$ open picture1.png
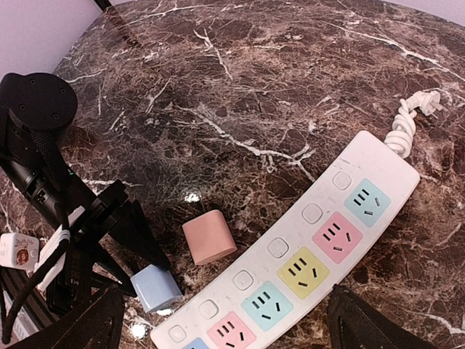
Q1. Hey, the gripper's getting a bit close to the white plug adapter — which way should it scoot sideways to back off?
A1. right

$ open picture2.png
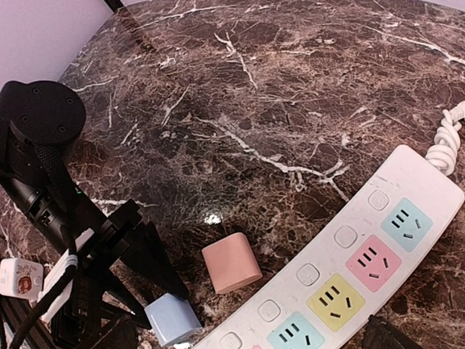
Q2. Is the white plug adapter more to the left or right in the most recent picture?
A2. left

